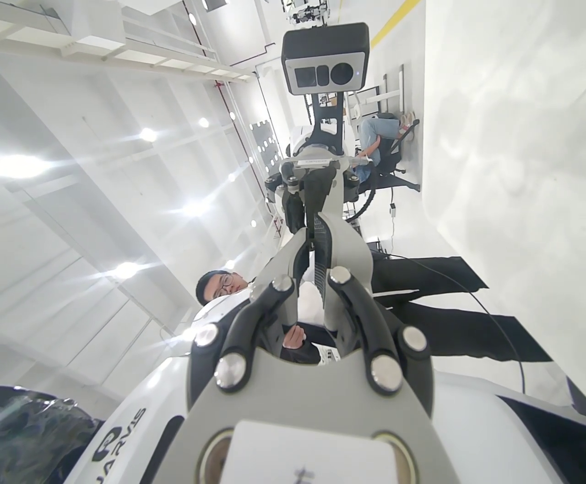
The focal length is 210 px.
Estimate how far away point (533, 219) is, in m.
0.214
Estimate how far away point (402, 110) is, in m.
2.374
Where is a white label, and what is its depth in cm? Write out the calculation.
Location: (265, 453)
Edge pixels: (229, 452), (393, 452)
Apparent size = 393 − 229 = 164 px
Actual size ≈ 3.7 cm
Distance from the camera = focal length × actual size ÷ apparent size = 210 × 3.7 ÷ 164 = 4.7 cm
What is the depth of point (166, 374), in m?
0.351
